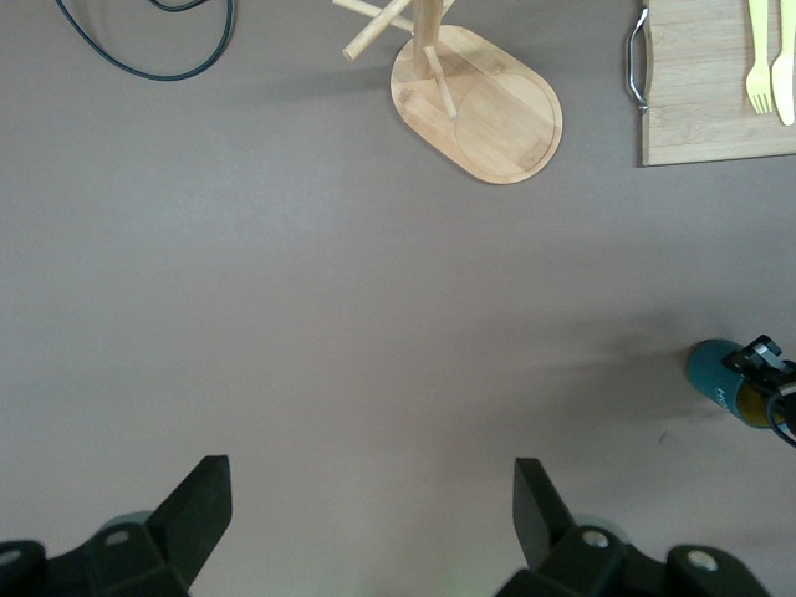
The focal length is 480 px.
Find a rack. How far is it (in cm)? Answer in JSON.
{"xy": [498, 118], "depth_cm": 57.6}
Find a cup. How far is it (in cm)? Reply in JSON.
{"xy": [726, 383], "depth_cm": 54.6}
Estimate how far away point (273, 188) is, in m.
0.607
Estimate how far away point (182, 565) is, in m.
0.122
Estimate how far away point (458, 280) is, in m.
0.620
